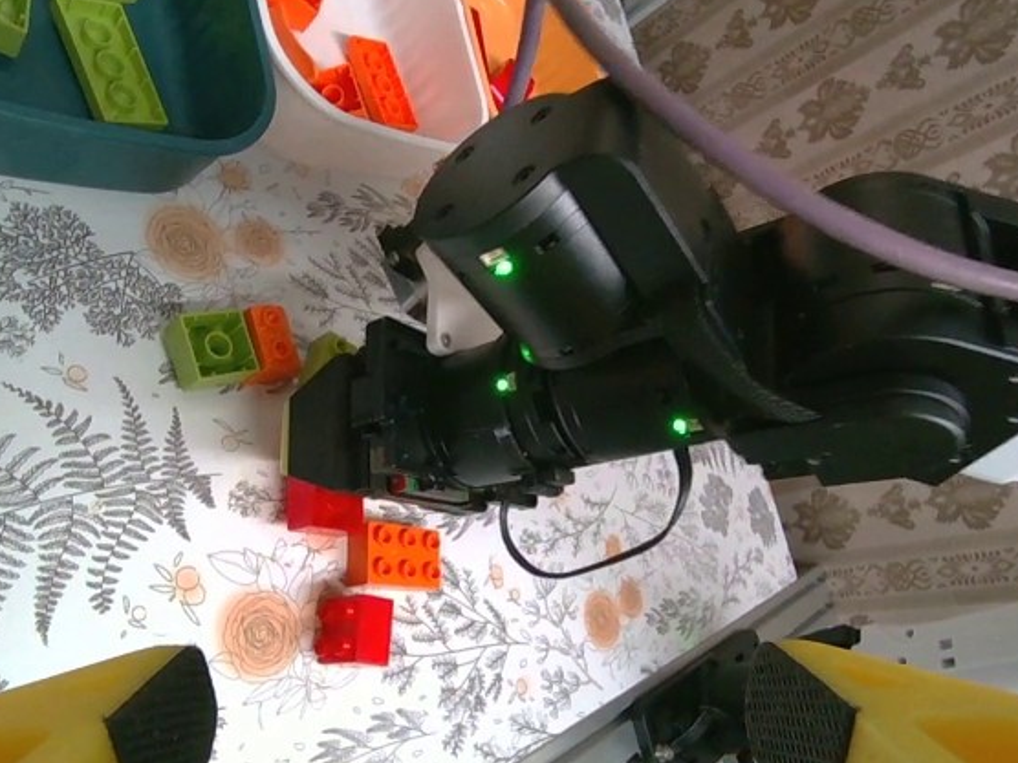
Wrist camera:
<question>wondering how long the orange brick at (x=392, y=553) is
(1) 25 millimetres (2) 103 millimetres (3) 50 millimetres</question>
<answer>(3) 50 millimetres</answer>
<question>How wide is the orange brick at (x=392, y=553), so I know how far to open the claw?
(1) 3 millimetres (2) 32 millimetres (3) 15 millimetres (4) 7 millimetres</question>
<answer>(2) 32 millimetres</answer>
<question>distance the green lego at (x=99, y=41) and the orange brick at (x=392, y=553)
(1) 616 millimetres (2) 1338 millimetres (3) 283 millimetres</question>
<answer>(3) 283 millimetres</answer>
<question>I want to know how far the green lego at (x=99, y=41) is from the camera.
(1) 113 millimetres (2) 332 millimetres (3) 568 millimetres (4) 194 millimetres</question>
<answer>(2) 332 millimetres</answer>
